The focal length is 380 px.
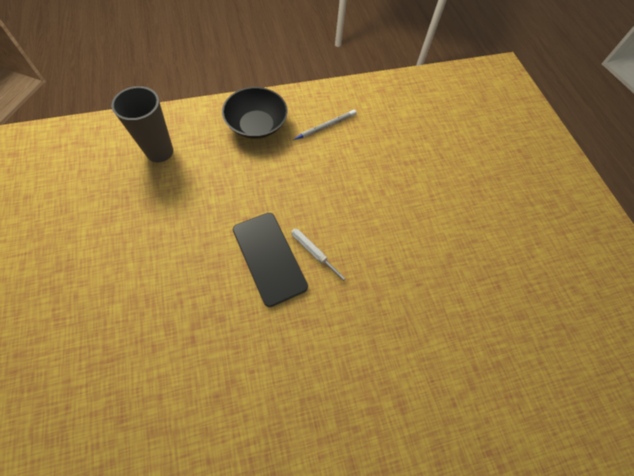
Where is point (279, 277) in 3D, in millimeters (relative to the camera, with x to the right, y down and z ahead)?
(-55, 58, 552)

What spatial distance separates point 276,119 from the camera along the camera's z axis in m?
0.685

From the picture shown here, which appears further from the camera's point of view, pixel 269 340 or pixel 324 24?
pixel 324 24

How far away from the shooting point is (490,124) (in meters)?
0.718

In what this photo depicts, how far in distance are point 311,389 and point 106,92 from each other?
1.533 metres

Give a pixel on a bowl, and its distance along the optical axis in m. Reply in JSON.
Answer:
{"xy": [254, 112], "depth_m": 0.695}

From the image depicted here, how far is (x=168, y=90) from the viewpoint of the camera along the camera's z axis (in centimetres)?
153.1

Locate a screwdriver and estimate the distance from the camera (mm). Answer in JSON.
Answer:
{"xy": [314, 251], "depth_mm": 568}

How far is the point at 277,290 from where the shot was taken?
54.2cm

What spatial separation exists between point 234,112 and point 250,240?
25.9 cm

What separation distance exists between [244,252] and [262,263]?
1.31 inches

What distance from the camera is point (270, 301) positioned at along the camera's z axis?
0.535 m

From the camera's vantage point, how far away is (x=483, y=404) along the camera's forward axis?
49.7 centimetres

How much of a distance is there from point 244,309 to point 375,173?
31.9cm

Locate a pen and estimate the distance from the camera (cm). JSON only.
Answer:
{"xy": [326, 124], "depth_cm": 68.4}

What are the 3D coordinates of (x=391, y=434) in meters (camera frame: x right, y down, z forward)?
(0.095, 0.249, 0.476)

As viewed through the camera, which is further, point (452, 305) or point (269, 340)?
point (452, 305)

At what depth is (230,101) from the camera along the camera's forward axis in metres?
0.669

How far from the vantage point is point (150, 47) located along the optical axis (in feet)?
5.373

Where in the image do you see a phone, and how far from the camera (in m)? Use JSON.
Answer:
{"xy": [269, 259], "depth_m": 0.563}

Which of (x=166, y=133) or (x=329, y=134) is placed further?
(x=329, y=134)
